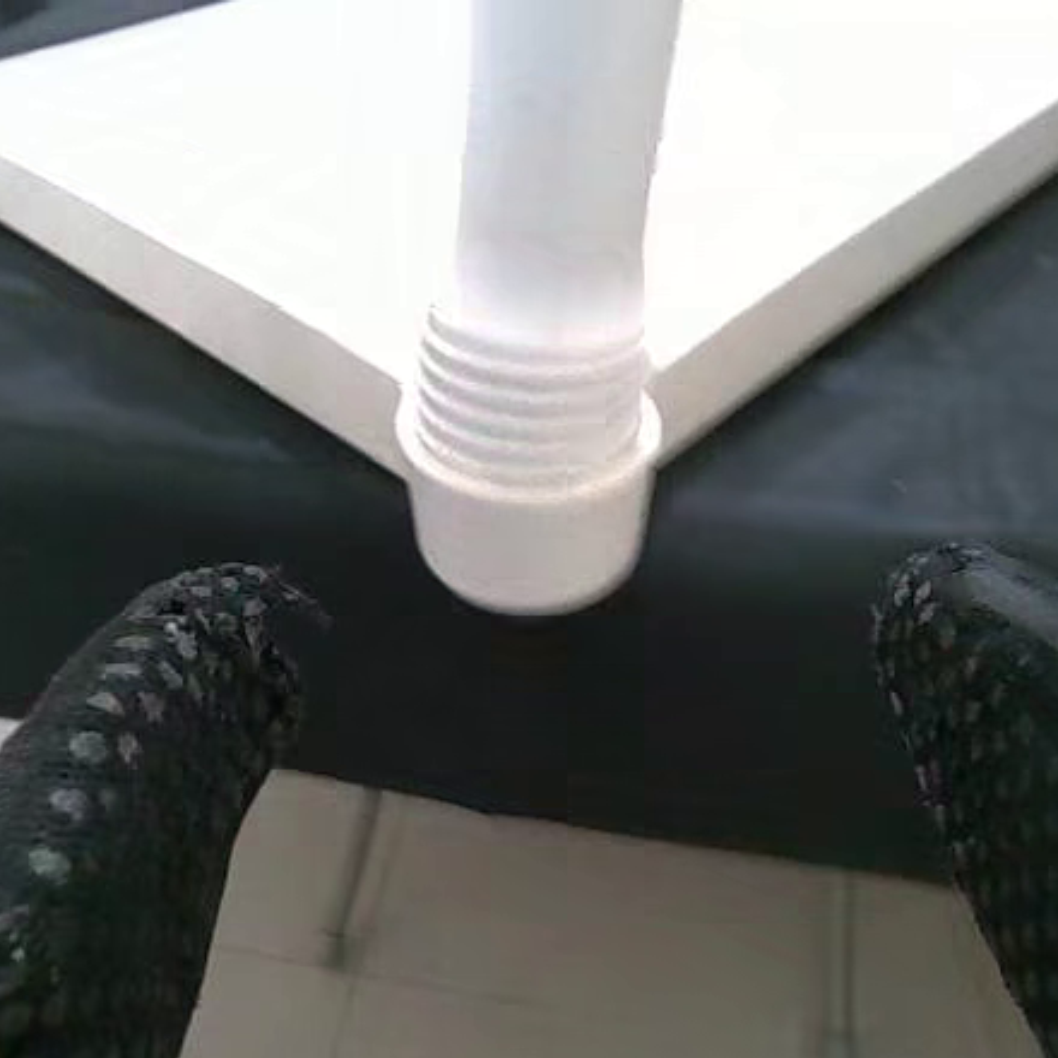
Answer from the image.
Q: To grasp the corner socket, what opening width is needed?
A: Something like 5.3 centimeters.
